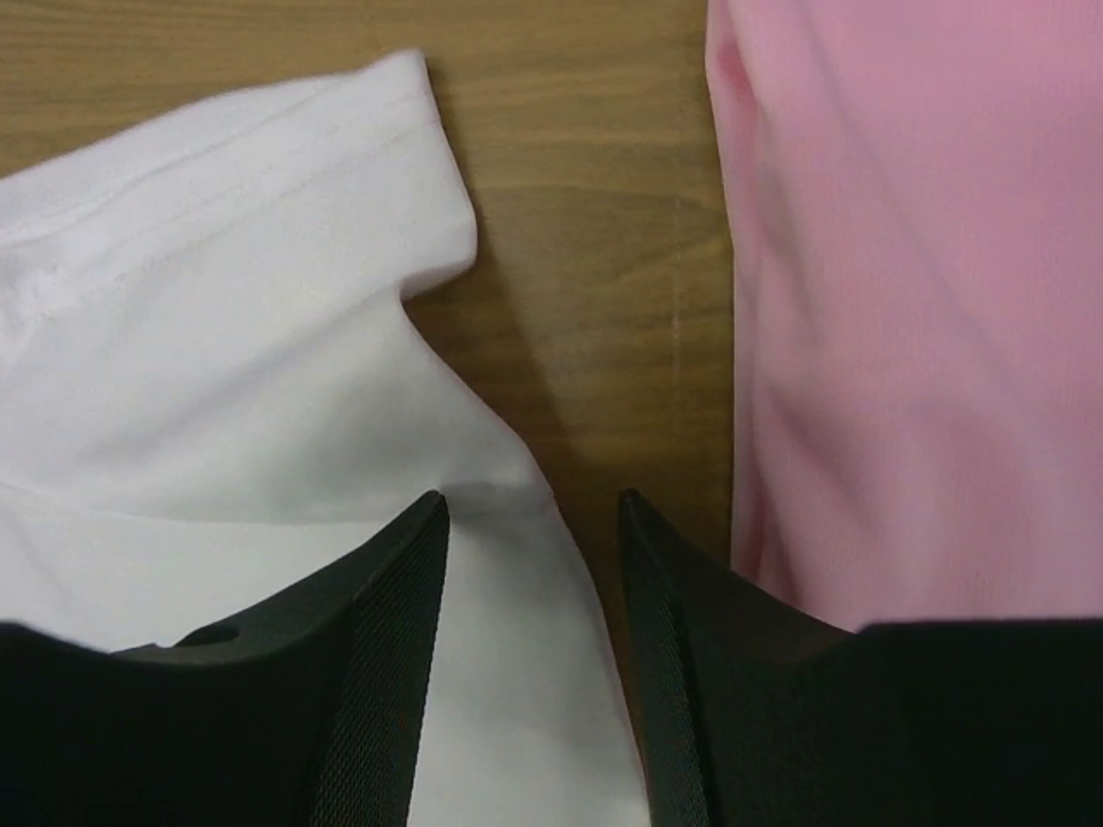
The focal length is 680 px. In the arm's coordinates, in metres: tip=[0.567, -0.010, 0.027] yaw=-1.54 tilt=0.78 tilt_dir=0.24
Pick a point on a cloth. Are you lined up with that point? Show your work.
Cloth: pixel (228, 405)
Going straight down, the gripper lands at: (532, 503)
Error right in the picture ~ -0.071 m
Error up in the picture ~ 0.022 m
Picture right, in the arm's axes = (cos(yaw), sin(yaw)) = (cos(-1.54), sin(-1.54)) = (0.031, -1.000)
Picture up, in the arm's axes = (-sin(yaw), cos(yaw)) = (1.000, 0.031)
Move = error right * picture right + error up * picture up = -0.071 * (0.031, -1.000) + 0.022 * (1.000, 0.031) = (0.020, 0.072) m
New position = tip + move = (0.567, -0.010) + (0.020, 0.072) = (0.587, 0.062) m
Distance to move = sqrt(0.020**2 + 0.072**2) = 0.075 m
Lined up (within 0.02 m)? 0.075 >= 0.02, so no
